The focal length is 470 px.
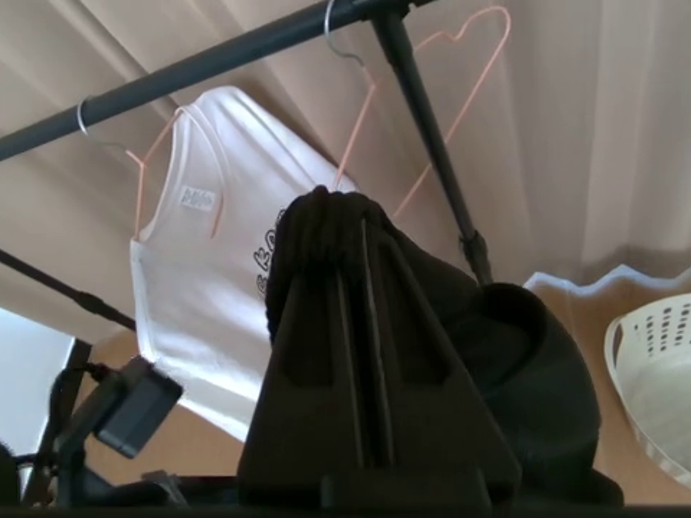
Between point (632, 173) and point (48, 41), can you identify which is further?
point (632, 173)

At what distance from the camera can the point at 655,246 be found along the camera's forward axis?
1.179 meters

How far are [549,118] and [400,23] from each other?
52.6cm

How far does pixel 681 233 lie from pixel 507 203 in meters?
0.435

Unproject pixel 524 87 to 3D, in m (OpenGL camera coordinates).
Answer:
(0.273, 0.263, -0.735)

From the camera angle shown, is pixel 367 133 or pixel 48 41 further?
pixel 367 133

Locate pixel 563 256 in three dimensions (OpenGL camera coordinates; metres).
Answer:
(0.558, 0.006, -1.243)

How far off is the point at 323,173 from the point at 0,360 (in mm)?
1454

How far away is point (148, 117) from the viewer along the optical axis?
744mm

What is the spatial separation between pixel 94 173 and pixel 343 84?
0.534m

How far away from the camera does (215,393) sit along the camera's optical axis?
23.52 inches

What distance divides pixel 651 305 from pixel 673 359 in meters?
0.231

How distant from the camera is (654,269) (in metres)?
1.274

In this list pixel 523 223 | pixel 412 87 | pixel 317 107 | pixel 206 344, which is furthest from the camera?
pixel 523 223

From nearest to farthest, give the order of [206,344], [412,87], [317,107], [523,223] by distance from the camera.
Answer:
[412,87], [206,344], [317,107], [523,223]

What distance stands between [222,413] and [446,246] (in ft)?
2.535

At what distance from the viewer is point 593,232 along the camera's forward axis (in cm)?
111.5

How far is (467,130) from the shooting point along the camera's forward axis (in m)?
0.829

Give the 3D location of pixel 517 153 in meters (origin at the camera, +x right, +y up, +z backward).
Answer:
(0.314, 0.194, -0.883)

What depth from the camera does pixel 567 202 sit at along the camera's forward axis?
1.020m

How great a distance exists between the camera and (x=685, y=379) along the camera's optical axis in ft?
3.684

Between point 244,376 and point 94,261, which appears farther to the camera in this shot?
point 94,261

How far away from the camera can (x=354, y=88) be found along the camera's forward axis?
0.733m
